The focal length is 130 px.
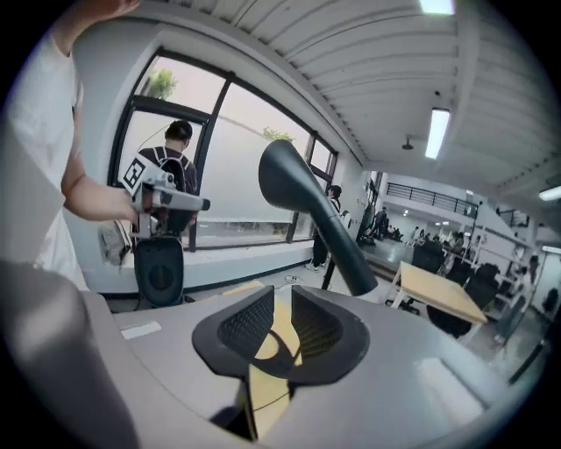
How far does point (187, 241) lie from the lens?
4.547 ft

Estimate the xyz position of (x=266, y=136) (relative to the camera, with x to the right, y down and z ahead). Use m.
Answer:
(-0.235, -1.188, 1.666)

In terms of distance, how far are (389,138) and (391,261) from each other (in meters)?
3.017

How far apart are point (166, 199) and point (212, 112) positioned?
150.9 cm

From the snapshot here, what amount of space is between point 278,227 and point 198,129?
73.06 inches

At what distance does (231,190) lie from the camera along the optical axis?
161.2cm

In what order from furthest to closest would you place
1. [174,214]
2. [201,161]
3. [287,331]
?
1. [201,161]
2. [287,331]
3. [174,214]

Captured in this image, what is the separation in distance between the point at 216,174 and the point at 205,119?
0.625m

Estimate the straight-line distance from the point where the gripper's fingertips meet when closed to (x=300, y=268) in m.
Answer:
2.409

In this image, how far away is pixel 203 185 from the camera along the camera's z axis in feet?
4.470

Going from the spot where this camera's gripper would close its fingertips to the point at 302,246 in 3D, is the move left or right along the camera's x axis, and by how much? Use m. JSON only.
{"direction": "right", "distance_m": 0.389}

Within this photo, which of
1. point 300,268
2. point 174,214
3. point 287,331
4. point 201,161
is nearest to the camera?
point 174,214

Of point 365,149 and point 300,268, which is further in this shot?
point 365,149

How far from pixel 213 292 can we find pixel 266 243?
108.0cm

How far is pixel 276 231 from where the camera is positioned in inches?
92.41

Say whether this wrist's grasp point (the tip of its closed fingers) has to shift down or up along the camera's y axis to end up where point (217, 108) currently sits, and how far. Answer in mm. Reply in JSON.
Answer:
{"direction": "up", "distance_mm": 1261}

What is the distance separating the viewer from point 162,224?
22.7 centimetres

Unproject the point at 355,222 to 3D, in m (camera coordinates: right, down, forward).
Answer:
(1.627, 0.029, 2.749)

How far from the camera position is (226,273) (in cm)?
149.8

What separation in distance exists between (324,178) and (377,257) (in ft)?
8.415

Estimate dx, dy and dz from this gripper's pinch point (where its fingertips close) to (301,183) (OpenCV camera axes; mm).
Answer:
(39, -115, 106)

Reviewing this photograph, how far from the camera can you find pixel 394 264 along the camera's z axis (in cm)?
274.6

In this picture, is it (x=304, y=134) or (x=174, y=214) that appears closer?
(x=174, y=214)

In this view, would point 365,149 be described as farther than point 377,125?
Yes

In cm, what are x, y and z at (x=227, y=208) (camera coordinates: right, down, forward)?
(-72.1, -16.6, 164.6)

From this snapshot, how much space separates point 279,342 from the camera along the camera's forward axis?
37.0 centimetres

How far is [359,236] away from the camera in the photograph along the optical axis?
3612 millimetres
